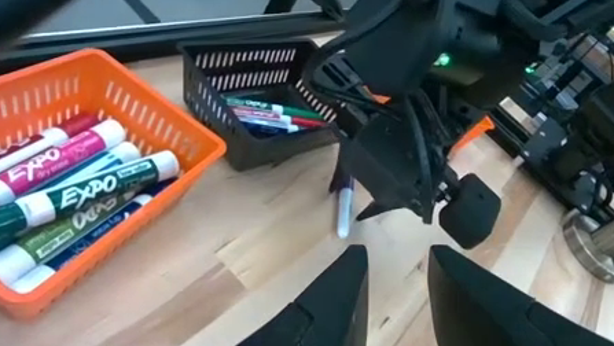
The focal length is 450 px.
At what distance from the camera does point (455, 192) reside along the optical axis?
0.329 metres

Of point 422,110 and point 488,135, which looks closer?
point 422,110

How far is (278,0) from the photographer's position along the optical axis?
640 mm

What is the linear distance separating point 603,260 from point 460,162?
0.218 metres

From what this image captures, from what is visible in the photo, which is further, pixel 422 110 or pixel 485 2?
pixel 422 110

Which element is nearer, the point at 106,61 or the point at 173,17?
the point at 106,61

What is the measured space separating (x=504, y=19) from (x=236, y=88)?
268 mm

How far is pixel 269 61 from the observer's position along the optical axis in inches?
17.49

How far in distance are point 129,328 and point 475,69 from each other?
24.7 cm

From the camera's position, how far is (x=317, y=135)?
15.63 inches

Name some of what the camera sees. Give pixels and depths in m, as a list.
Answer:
- marker (344,209): 0.388 m

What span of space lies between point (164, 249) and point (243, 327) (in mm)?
73

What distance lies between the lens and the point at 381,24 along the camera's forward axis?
8.98 inches

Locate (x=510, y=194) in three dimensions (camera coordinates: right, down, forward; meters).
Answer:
(0.264, 0.027, 0.549)

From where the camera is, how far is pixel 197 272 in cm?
30.1

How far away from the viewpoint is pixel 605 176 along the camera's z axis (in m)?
0.577

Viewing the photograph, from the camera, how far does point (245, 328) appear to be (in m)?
0.288

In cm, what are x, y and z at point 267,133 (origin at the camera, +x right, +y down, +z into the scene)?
(-3.5, -3.6, 41.9)
